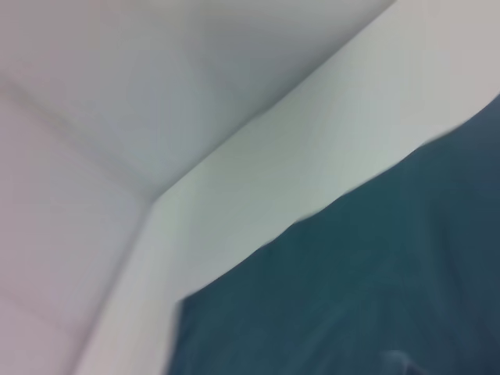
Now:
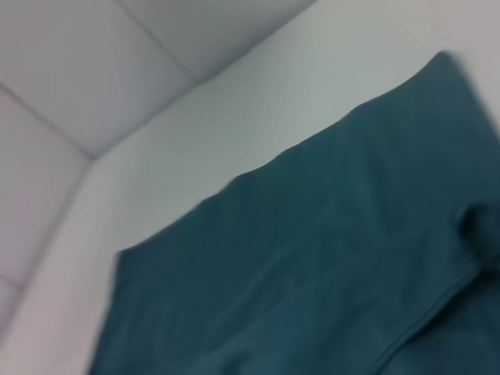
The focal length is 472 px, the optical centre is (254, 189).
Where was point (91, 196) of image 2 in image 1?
[149, 238]
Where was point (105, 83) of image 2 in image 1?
[158, 130]
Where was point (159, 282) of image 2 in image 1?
[221, 333]
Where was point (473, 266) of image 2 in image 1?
out of view
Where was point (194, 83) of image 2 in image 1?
[241, 124]
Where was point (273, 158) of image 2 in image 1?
[327, 206]
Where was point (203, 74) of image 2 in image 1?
[250, 115]
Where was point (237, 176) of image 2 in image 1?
[292, 225]
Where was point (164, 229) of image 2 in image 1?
[222, 276]
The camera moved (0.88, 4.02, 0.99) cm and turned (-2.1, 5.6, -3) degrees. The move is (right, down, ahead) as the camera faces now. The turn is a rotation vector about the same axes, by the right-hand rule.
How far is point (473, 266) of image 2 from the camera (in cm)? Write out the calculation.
Same point in image 1: out of view, so can't triangulate
Depth ~ 28.6 cm
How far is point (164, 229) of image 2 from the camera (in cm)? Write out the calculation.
Same point in image 1: (222, 276)
Lens distortion: small
Without the rotation = (222, 276) rotated by (2.1, -5.6, 3) degrees = (171, 256)
Shift in y = 256 - 229 = 27 px
Pixels from centre = 256 - 189 = 67 px
Depth = (focal length * move down - pixels from centre * move ahead) / shift = (472 * 4.02 - 67 * 0.99) / 27 = (1897.44 - 66.33) / 27 = 1831.11 / 27 = 67.8 cm
